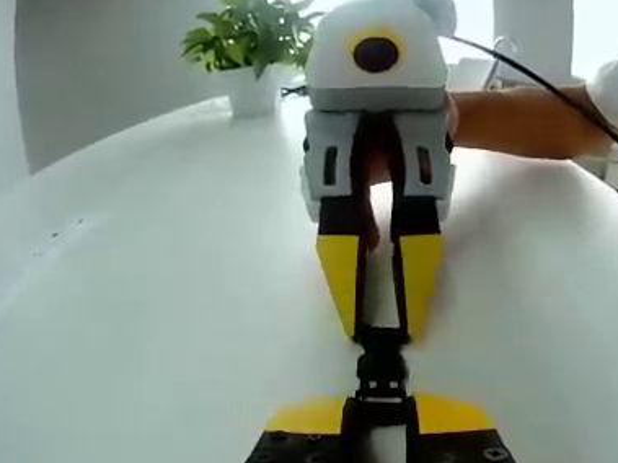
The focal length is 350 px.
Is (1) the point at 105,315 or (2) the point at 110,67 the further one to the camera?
(2) the point at 110,67

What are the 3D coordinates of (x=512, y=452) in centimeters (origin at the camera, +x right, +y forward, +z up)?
(7.2, 9.2, -8.3)

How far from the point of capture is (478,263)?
0.661 feet

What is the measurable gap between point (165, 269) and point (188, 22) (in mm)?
2384

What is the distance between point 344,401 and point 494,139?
0.980ft

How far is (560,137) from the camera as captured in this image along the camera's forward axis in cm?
28.4

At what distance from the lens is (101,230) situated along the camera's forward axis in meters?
0.31

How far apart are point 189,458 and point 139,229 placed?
0.24 m

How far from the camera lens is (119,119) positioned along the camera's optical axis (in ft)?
7.70

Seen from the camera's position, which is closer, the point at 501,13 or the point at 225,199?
the point at 225,199

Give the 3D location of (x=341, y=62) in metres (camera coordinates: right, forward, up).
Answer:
(0.014, 0.161, 0.086)

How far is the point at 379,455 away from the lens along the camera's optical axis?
0.10m

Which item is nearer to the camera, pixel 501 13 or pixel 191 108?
pixel 191 108

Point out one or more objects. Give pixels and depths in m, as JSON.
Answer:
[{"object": "black plastic buckle", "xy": [382, 365], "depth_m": 0.136}, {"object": "potted plant", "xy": [250, 36], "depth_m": 0.721}, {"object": "white table", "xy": [128, 317], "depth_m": 0.191}]

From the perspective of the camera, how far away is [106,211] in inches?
14.20

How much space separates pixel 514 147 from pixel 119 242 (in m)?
0.40

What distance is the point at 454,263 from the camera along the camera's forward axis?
206mm

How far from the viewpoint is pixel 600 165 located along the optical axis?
6.056 ft
